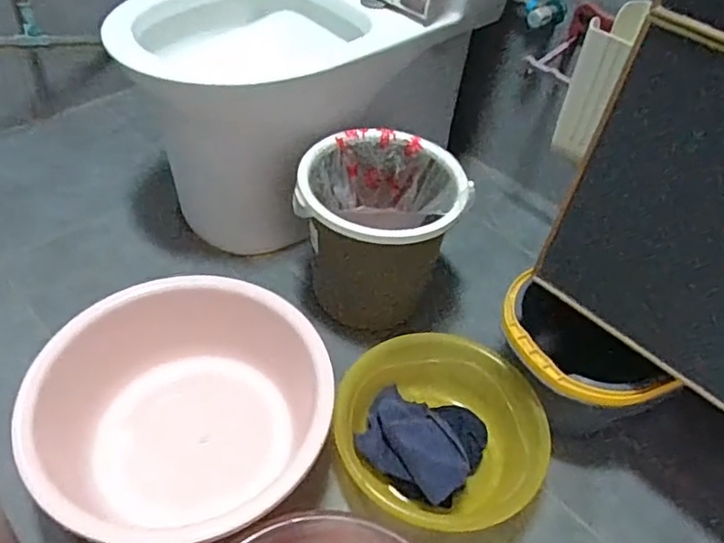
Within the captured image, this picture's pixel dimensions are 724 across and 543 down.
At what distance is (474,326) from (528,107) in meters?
0.485

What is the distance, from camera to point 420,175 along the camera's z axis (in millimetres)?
982

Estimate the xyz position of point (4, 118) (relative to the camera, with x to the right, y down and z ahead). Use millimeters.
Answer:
(-807, -345, 1327)

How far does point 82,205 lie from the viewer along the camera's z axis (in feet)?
3.771

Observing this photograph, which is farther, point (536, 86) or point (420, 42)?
point (536, 86)

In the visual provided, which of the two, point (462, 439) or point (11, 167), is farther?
point (11, 167)

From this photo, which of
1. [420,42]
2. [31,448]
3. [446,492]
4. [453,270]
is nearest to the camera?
[31,448]

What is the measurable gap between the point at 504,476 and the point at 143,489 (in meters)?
0.517

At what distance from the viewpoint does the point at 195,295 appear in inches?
34.06

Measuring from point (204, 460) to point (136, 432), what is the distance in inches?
4.20

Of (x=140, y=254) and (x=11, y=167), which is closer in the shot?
(x=140, y=254)

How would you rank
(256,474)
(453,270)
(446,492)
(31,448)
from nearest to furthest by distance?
(31,448)
(446,492)
(256,474)
(453,270)

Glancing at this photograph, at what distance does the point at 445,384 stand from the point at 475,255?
33.1 centimetres

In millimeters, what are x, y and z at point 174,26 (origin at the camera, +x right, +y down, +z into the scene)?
(-297, -388, 931)

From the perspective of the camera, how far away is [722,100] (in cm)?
58.0

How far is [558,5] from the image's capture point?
1.067 m

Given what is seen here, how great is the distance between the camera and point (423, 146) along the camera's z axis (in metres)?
0.969

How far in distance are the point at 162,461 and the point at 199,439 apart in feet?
0.196

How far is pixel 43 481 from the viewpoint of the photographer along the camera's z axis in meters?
0.669

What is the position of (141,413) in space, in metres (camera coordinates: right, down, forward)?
(-0.321, 0.207, 0.856)

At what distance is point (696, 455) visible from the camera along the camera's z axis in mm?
912

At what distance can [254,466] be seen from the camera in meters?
0.889

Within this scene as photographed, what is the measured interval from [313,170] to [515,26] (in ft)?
1.703
